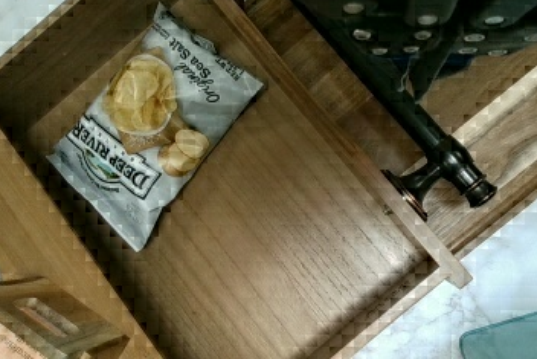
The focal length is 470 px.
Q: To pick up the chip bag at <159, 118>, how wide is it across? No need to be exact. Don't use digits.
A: Four inches.
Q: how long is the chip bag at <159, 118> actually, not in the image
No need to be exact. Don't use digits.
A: Seven inches.
